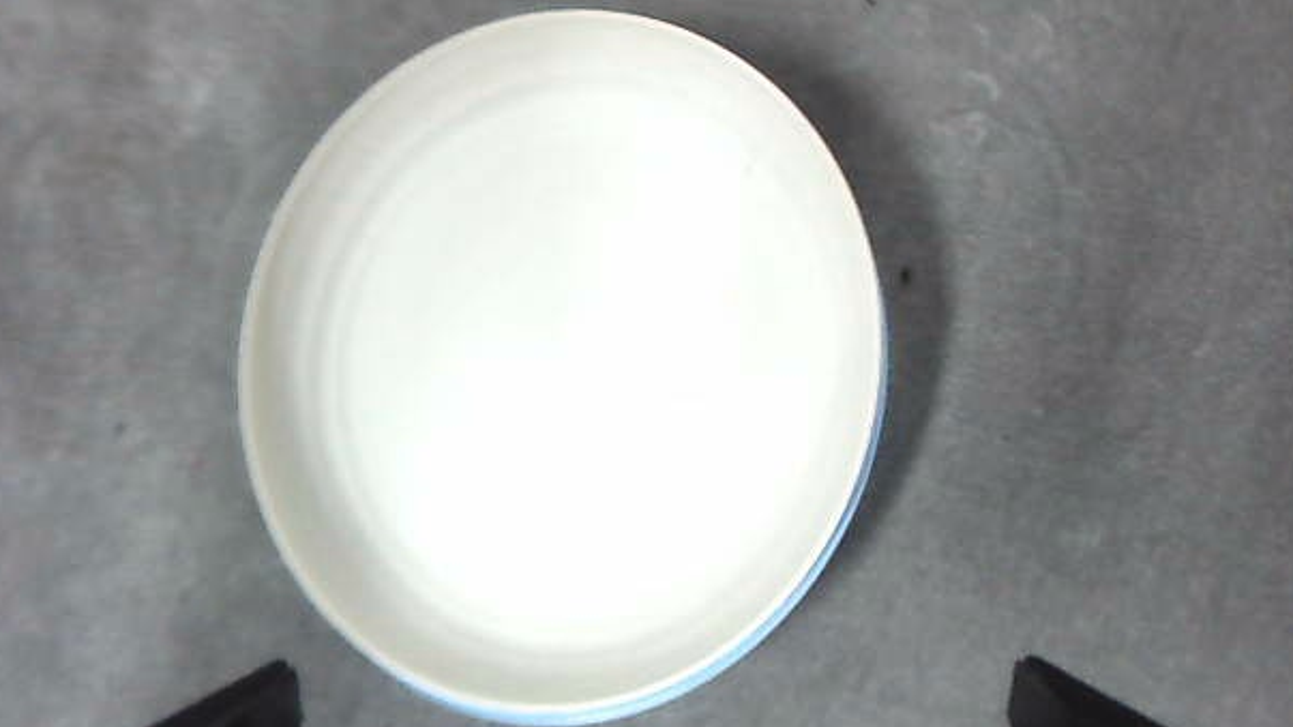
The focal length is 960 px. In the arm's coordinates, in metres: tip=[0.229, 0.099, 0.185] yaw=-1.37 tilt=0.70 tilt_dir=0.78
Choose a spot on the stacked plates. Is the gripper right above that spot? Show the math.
Stacked plates: pixel (562, 357)
Going straight down, the gripper lands at: (893, 673)
Gap right in the image: about -0.098 m
Gap up in the image: about 0.097 m
Image right, in the arm's axes = (cos(yaw), sin(yaw)) = (cos(-1.37), sin(-1.37)) = (0.199, -0.980)
Image up, in the arm's axes = (-sin(yaw), cos(yaw)) = (0.980, 0.199)
Move = gap right * image right + gap up * image up = -0.098 * (0.199, -0.980) + 0.097 * (0.980, 0.199) = (0.076, 0.115) m
Goal = tip + move = (0.229, 0.099) + (0.076, 0.115) = (0.305, 0.214) m
Distance to move = sqrt(0.076^2 + 0.115^2) = 0.138 m
Lined up (within 0.02 m)? 0.138 >= 0.02, so no
